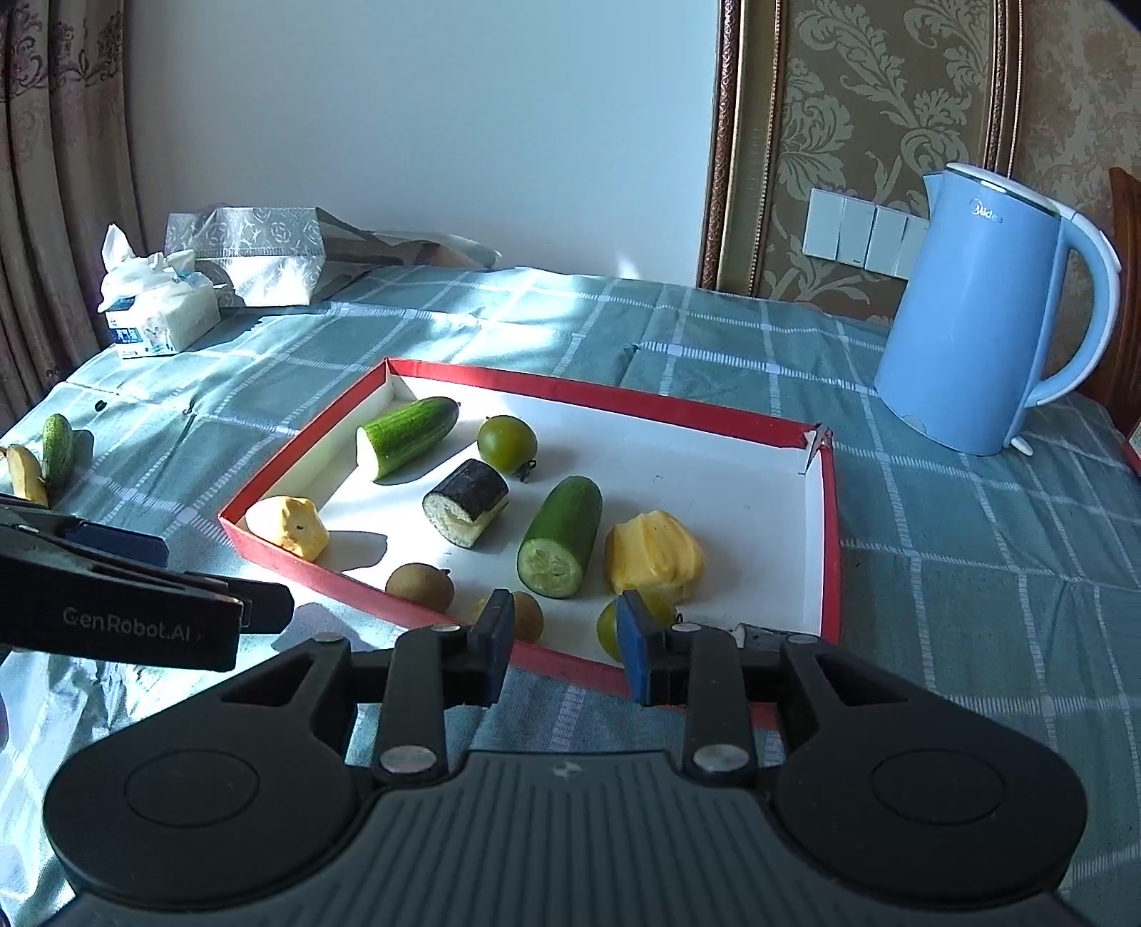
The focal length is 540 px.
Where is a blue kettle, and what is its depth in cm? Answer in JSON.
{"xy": [968, 342], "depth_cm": 33.0}
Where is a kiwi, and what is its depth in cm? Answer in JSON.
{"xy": [421, 584], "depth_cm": 22.9}
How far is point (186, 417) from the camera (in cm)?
38.2
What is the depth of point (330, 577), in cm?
23.1
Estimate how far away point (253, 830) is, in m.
0.039
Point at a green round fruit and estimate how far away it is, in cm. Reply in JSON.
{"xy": [508, 446], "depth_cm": 30.8}
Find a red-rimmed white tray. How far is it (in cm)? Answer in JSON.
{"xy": [746, 480], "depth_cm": 32.0}
